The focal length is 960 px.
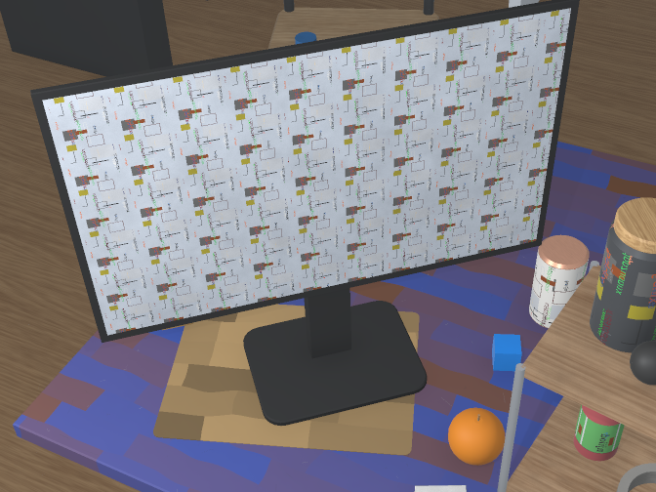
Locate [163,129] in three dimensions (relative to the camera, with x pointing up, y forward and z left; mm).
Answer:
(118, 977, 167)

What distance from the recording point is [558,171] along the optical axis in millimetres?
1582

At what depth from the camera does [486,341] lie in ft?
4.308

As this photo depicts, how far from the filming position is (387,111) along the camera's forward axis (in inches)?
40.92

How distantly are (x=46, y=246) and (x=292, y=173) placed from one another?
5.741 feet

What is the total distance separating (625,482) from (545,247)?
0.322 m

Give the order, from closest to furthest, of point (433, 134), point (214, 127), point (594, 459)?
point (214, 127), point (433, 134), point (594, 459)

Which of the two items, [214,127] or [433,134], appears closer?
[214,127]

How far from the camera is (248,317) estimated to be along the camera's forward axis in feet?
4.459

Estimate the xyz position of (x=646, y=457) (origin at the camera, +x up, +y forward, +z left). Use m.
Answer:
(-0.253, 1.150, -0.381)

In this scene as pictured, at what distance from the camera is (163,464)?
46.55 inches

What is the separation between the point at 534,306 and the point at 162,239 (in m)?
0.536

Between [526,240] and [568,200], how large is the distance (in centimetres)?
32.5

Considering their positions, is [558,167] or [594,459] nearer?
[594,459]

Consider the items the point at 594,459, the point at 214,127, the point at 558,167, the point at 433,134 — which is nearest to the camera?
the point at 214,127

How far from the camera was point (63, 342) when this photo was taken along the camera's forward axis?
2380 millimetres

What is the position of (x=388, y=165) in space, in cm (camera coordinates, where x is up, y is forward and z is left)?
(9.1, 108.9, -6.8)

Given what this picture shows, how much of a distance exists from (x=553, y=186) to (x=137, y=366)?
71.8cm

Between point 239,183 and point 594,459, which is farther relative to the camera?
point 594,459

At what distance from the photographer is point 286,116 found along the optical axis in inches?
39.68

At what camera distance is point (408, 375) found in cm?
125.9

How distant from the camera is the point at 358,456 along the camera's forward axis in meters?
1.181

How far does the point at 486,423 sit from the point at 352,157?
1.157ft
